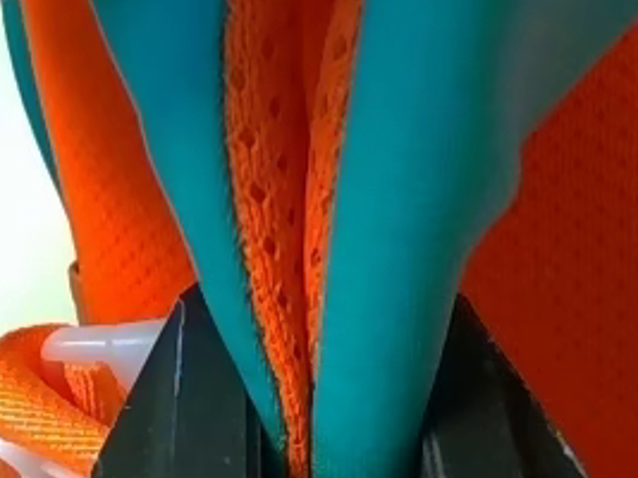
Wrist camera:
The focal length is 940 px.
Operator: Between pixel (240, 103) and pixel (393, 149), what's the distance in inches? Reply in plain English.
Robot: The 3D distance between pixel (240, 103) and pixel (393, 149) comes to 0.5 inches.
Operator: What distance separates pixel (41, 417) from the camera in inches? Reply in plain English.
Robot: In camera coordinates, pixel (41, 417) has a depth of 4.7 inches.
Operator: closest to cam between pixel (314, 448) and pixel (82, 335)? Reply in plain English.
Robot: Between pixel (314, 448) and pixel (82, 335), the one more in the foreground is pixel (314, 448).
Operator: What's the depth of pixel (240, 103) in this frame in inches? Reply in plain English.
Robot: From where the picture was taken, pixel (240, 103) is about 2.9 inches away.
Operator: Pixel (393, 149) is less than 2 inches from camera, true?
Robot: Nope.
Operator: i need the depth for pixel (596, 92)
(in inches) Reply in plain English.
Robot: From where the picture was taken, pixel (596, 92) is about 5.2 inches away.
Operator: depth of pixel (91, 247)
(in inches) Reply in plain English.
Robot: Pixel (91, 247) appears at a camera distance of 5.8 inches.
